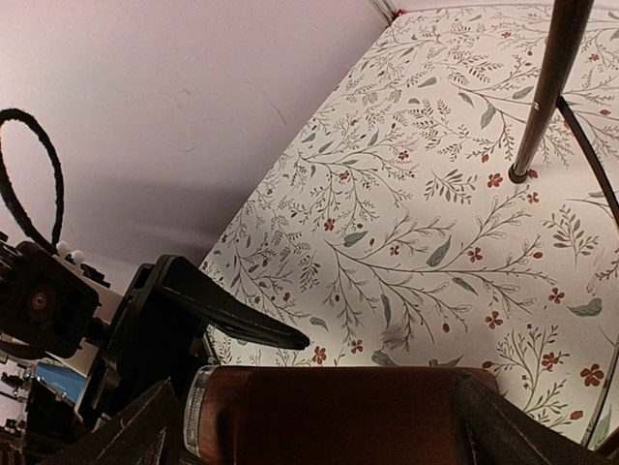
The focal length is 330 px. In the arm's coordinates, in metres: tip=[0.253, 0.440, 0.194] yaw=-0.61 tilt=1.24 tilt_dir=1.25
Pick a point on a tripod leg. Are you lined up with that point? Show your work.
Tripod leg: at (562, 48)
Going straight down, the gripper lands at: (471, 416)
Offset right in the picture ≈ 0.124 m
Offset up in the picture ≈ 0.082 m
Picture right, in the arm's axes = (cos(yaw), sin(yaw)) = (cos(-0.61), sin(-0.61)) = (0.820, -0.573)
Picture up, in the arm's axes = (-sin(yaw), cos(yaw)) = (0.573, 0.820)
Move = offset right × picture right + offset up × picture up = 0.124 × (0.820, -0.573) + 0.082 × (0.573, 0.820) = (0.149, -0.004) m
Goal = tip + move = (0.253, 0.440) + (0.149, -0.004) = (0.402, 0.436) m
Length of the move = √(0.149² + (-0.004)²) = 0.149 m
Lined up (within 0.02 m)? 0.149 ≥ 0.02, so no
